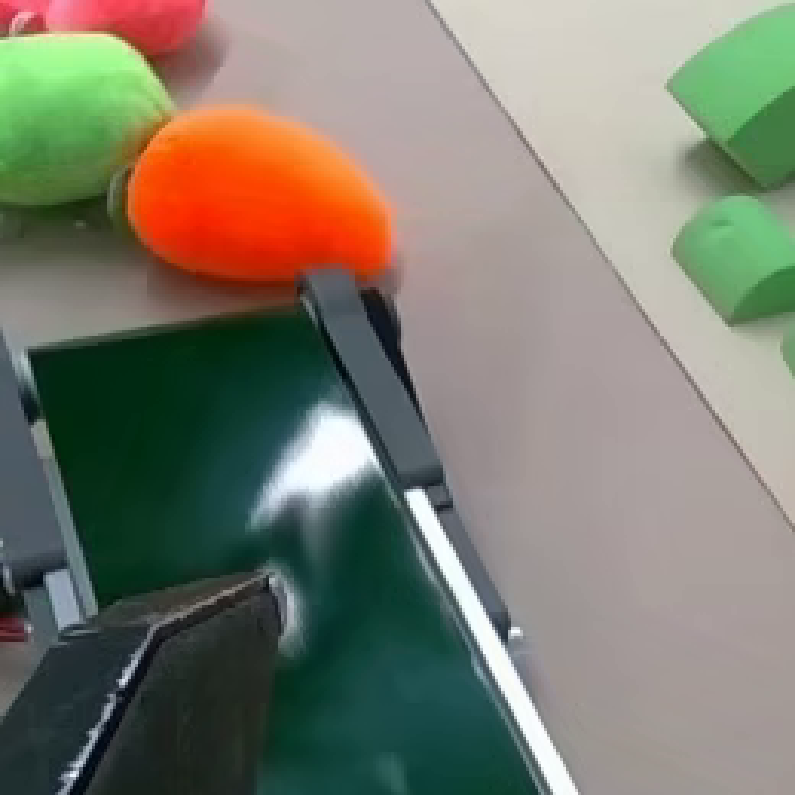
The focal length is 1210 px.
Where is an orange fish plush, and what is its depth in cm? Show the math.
Pixel: (236, 197)
Opposite edges: (126, 195), (380, 195)
Span in pixels = 380 - 126 = 254 px
Actual span ~ 9.3 cm
Depth = focal length * actual span / span in pixels = 1210 * 9.3 / 254 = 44.3 cm
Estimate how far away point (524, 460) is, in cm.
42.2
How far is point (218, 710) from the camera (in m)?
0.085
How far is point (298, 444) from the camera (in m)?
0.333
